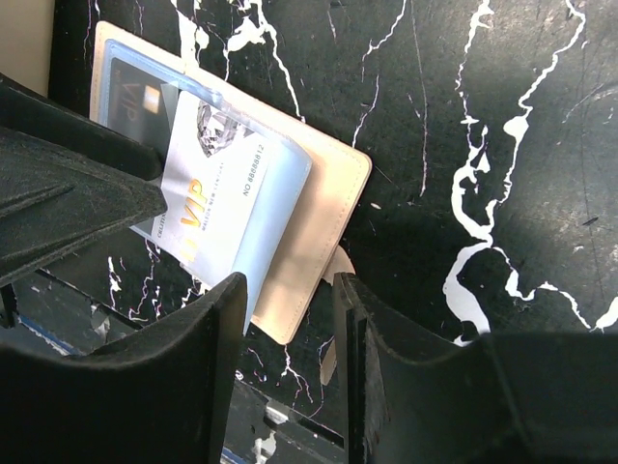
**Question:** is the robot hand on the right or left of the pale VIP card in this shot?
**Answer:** right

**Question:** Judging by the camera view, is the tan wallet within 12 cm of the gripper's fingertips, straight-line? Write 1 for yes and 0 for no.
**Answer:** 1

